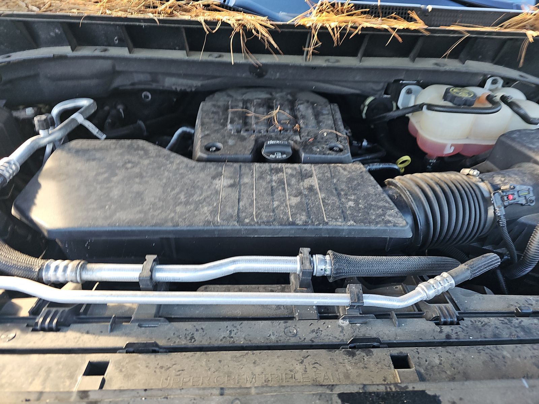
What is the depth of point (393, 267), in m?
0.439
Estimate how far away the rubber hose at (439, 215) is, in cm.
62.0
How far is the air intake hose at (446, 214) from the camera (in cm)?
62.0
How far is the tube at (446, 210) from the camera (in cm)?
62.0
